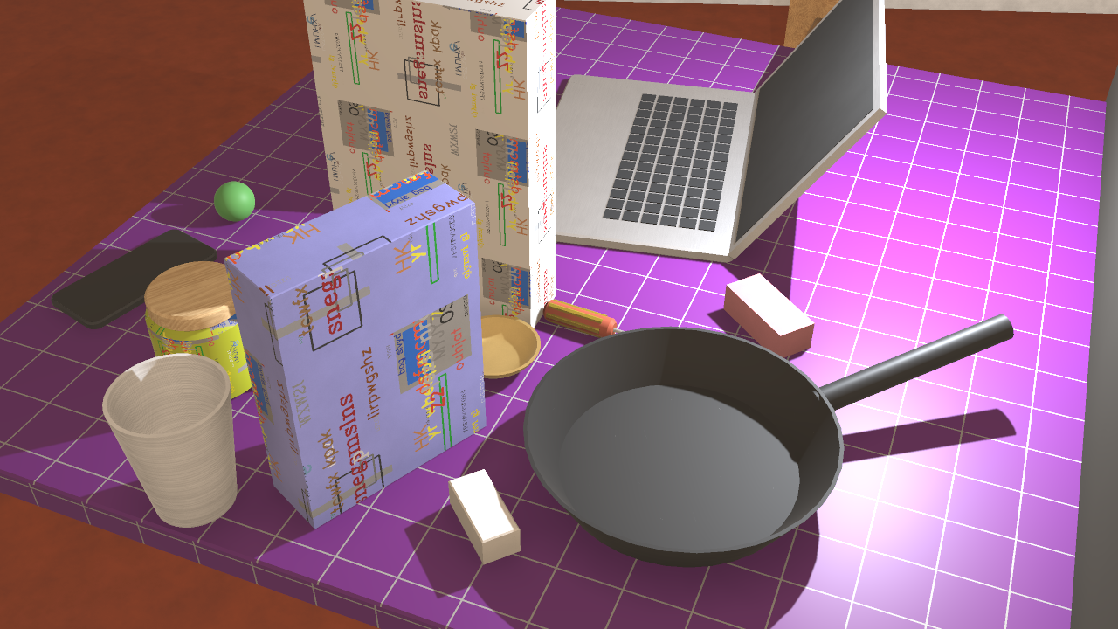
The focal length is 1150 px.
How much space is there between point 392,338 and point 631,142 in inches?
21.07

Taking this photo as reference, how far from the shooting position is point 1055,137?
1.295 metres

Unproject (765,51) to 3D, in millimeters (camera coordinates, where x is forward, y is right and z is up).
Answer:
(1459, 262, 333)

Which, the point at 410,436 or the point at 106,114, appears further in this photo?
the point at 106,114

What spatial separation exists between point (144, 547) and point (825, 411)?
1.285 m

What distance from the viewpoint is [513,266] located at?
985mm

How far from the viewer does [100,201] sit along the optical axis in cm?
256.5

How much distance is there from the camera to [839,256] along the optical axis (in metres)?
1.117

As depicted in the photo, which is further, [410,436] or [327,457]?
[410,436]

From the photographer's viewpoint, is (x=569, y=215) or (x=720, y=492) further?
(x=569, y=215)

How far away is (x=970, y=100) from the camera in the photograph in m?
1.361

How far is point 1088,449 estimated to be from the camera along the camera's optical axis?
887 millimetres

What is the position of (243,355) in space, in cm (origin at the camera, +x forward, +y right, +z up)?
(93.6, -25.7, -3.4)

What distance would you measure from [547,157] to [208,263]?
0.957 ft

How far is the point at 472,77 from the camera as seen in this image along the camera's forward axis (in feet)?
2.907

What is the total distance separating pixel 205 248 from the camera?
110.9 cm

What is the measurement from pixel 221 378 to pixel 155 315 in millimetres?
110
